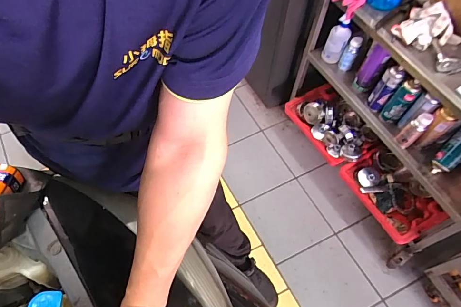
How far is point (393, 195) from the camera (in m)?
1.292
